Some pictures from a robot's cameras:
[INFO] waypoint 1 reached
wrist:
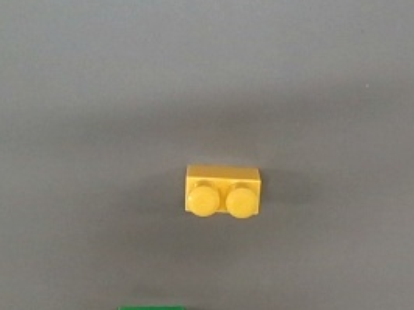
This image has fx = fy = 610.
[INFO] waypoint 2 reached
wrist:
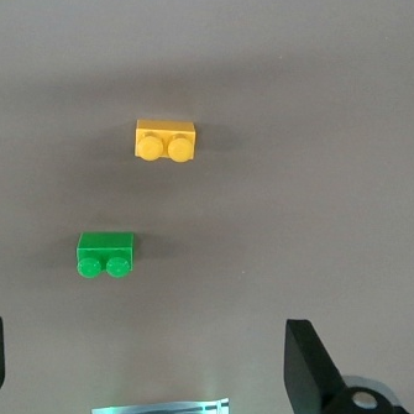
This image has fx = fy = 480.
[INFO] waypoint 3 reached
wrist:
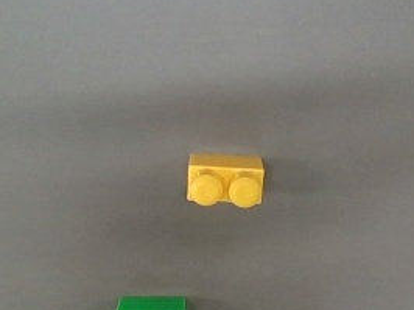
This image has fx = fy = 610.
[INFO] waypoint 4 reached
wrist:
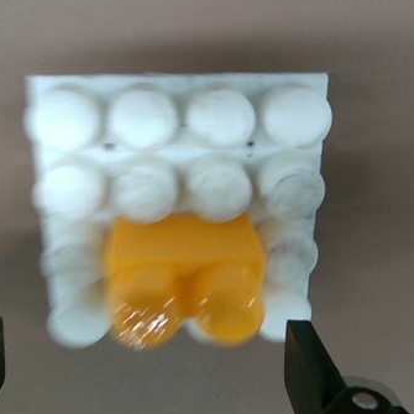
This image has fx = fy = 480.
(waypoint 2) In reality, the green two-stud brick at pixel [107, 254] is 0.063 meters wide.
